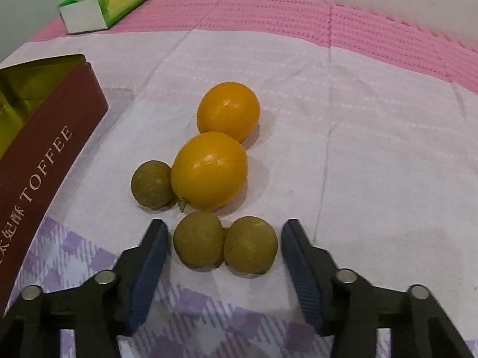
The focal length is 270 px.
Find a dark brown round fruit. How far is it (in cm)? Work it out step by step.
Pixel: (150, 185)
Edge pixels: (147, 161), (156, 209)
Apparent size = √((156 - 147)² + (209 - 161)²) = 49 px
Real size ≈ 2.5 cm
Depth = focal length · real size / apparent size = 270 · 2.5 / 49 = 13.8 cm
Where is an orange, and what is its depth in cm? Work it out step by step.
Pixel: (229, 109)
Edge pixels: (200, 103), (259, 117)
Apparent size = √((259 - 200)² + (117 - 103)²) = 61 px
Real size ≈ 3.5 cm
Depth = focal length · real size / apparent size = 270 · 3.5 / 61 = 15.5 cm
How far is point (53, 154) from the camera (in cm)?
14.8
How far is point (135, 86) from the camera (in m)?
0.216
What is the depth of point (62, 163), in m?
0.157
